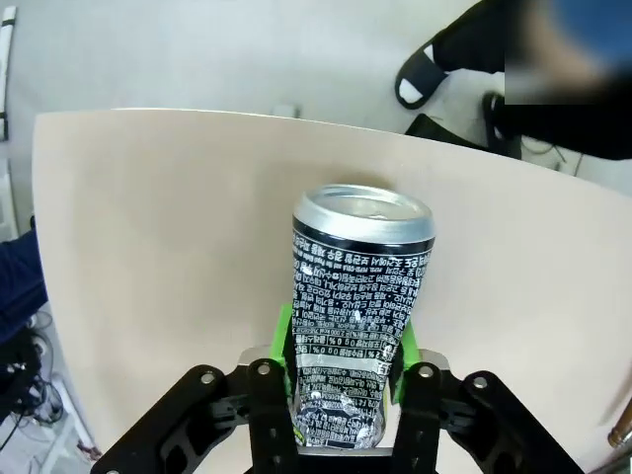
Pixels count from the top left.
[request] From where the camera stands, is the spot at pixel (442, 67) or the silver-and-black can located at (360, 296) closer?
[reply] Looks like the silver-and-black can located at (360, 296).
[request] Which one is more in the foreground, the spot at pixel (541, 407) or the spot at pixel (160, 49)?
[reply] Closer: the spot at pixel (541, 407)
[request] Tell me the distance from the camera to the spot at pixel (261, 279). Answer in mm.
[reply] That's 150 millimetres.
